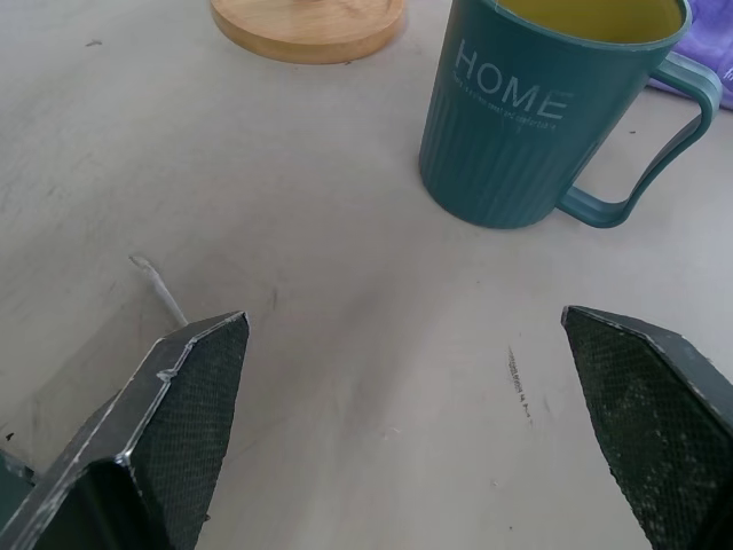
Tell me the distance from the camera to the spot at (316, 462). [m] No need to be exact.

0.14

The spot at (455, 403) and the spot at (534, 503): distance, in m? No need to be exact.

0.04

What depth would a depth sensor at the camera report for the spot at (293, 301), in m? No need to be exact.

0.18

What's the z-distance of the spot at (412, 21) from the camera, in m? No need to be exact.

0.29

